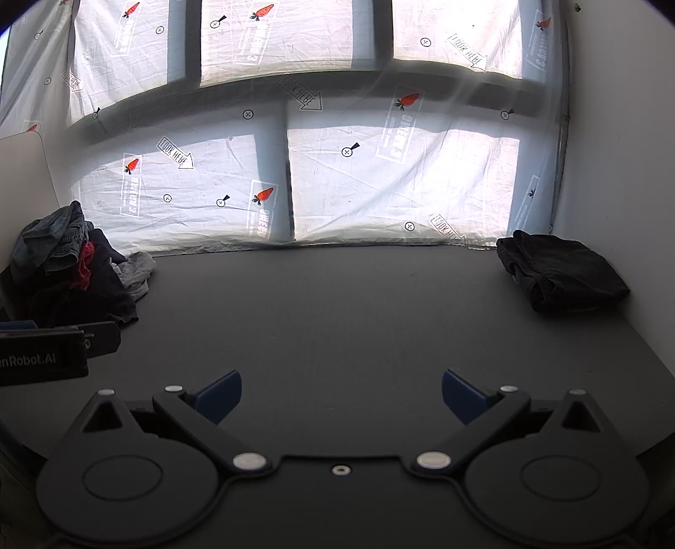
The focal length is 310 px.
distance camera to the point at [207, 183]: 32.8 in.
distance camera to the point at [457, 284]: 29.4 in.
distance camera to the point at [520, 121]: 28.1 in.
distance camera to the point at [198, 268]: 32.8 in.
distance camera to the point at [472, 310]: 25.7 in.
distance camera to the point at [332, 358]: 21.0 in.
